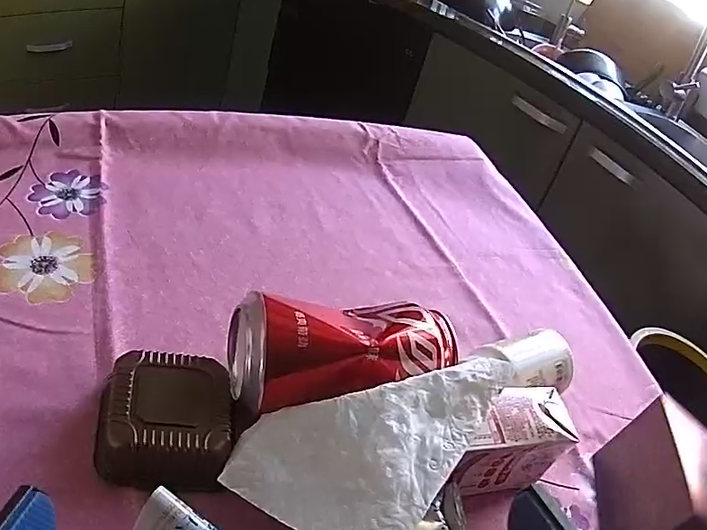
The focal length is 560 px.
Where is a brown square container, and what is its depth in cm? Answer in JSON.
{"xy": [165, 421], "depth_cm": 24.7}
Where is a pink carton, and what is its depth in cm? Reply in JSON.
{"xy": [520, 453], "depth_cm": 25.8}
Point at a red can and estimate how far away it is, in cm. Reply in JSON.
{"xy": [340, 354], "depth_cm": 25.7}
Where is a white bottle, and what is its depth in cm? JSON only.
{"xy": [533, 358], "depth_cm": 30.7}
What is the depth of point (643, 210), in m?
0.748
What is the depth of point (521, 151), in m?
0.934
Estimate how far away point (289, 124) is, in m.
0.507
